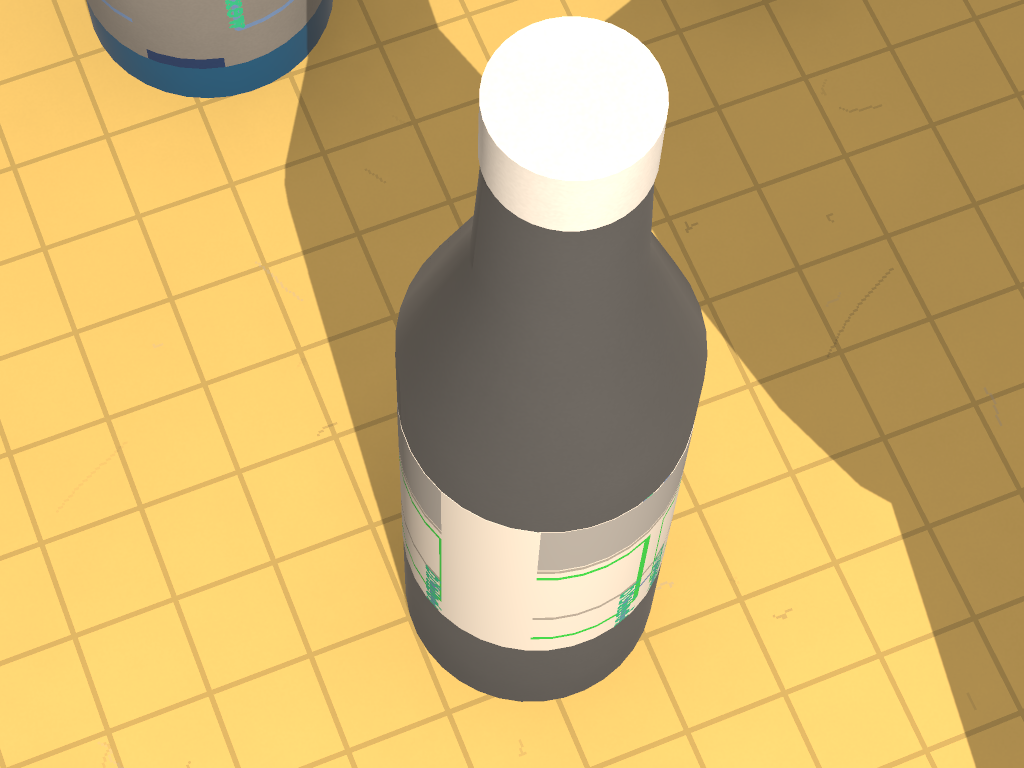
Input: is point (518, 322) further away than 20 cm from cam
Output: Yep
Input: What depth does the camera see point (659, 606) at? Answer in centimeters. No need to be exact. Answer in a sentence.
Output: Point (659, 606) lies at roughly 61 cm from the camera.
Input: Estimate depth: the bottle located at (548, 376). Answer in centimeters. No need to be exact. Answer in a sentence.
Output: Relative to the camera, the bottle located at (548, 376) sits at a depth of 45 cm.
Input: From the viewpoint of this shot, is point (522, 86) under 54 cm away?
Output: Yep
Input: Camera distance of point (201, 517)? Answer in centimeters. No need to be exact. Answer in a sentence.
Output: The distance between the lens and point (201, 517) is 61 cm.
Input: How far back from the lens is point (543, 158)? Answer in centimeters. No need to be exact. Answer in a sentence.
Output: The distance from the camera to point (543, 158) is 39 cm.
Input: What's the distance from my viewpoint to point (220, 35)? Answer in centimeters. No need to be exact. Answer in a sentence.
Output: The distance from the camera to point (220, 35) is 63 cm.
